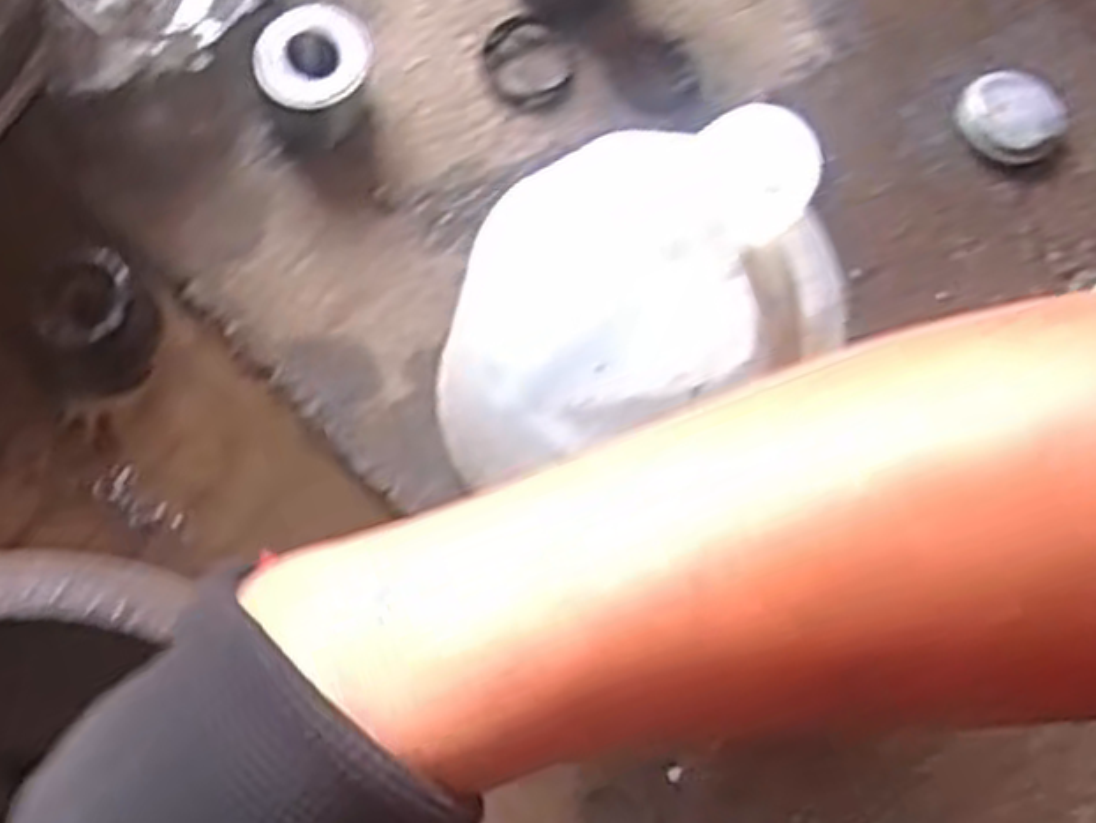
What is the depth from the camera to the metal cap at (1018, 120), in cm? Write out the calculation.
Edges: (952, 120), (1069, 120)
Physical size across the line of sight ~ 6.4 cm
Apparent size = 1069 - 952 = 117 px
Focal length ~ 1300 px
Distance from the camera = focal length * physical size / apparent size = 1300 * 6.4 / 117 = 71.1 cm
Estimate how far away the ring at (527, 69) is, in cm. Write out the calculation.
Edges: (527, 14), (527, 113)
Physical size across the line of sight ~ 5.5 cm
Apparent size = 113 - 14 = 99 px
Distance from the camera = focal length * physical size / apparent size = 1300 * 5.5 / 99 = 72.2 cm
